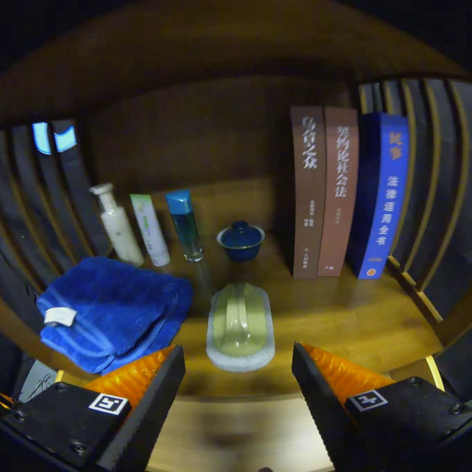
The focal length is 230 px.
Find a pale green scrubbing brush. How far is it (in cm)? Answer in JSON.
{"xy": [240, 325], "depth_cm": 20.4}
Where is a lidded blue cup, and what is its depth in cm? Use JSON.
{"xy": [240, 241], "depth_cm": 33.9}
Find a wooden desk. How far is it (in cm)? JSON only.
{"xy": [358, 325], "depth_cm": 23.7}
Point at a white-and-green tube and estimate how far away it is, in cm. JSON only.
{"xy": [150, 228], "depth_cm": 34.5}
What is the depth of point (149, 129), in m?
0.32
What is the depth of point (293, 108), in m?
0.18
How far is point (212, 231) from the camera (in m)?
0.46
